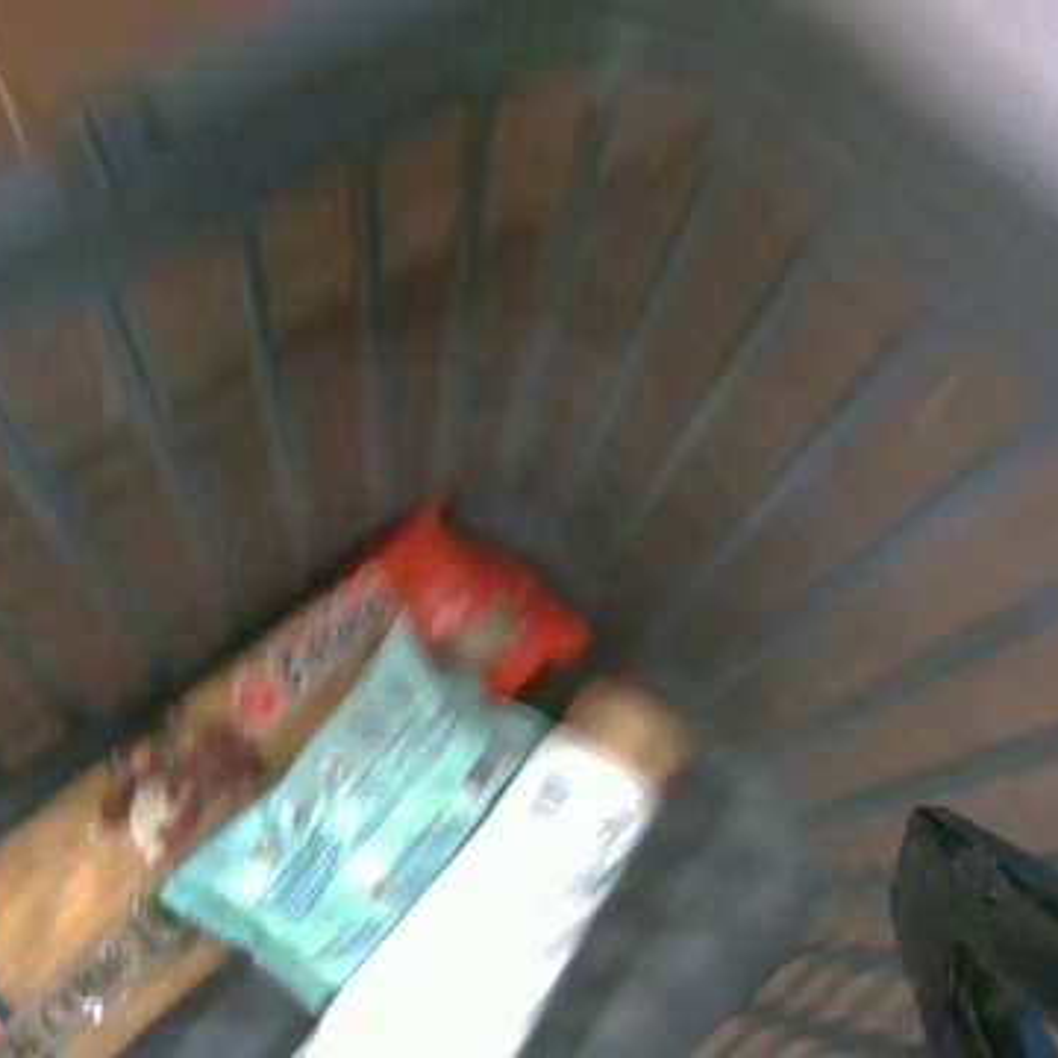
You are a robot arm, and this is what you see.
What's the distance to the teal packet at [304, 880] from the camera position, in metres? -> Its depth is about 0.340 m.
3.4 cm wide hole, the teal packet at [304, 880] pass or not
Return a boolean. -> False
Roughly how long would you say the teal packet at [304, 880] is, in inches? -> It's 5.1 in long.
